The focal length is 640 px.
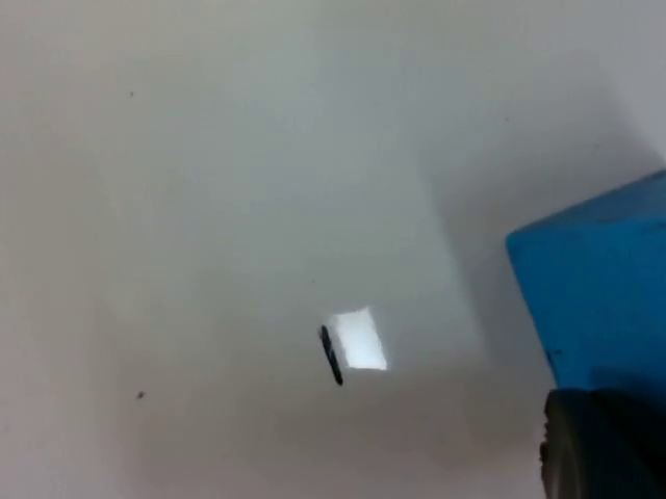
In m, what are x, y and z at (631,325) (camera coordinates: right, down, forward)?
(0.049, 0.011, 0.108)

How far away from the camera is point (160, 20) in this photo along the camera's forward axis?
127 millimetres

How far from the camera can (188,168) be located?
126mm

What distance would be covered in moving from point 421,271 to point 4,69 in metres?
0.09

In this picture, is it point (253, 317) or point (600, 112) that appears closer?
point (253, 317)

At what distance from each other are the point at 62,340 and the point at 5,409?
15 millimetres

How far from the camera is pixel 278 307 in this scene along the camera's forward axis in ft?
0.42

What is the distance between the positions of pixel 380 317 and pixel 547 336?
0.04 meters

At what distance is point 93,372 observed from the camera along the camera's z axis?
119 mm

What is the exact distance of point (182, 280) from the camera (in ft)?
0.41

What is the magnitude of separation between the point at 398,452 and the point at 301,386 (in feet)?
0.08

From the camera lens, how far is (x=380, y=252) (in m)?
0.14

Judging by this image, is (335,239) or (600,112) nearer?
(335,239)

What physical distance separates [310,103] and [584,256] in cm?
6.2

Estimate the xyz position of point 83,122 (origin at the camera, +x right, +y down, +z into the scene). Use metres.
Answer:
(-0.048, -0.026, 0.121)

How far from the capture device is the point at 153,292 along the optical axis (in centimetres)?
12.3

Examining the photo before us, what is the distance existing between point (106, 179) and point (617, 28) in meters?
0.12

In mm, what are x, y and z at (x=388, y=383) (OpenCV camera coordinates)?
(11, 26, 135)

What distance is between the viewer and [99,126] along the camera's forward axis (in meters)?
0.12

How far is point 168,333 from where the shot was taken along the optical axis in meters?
0.12
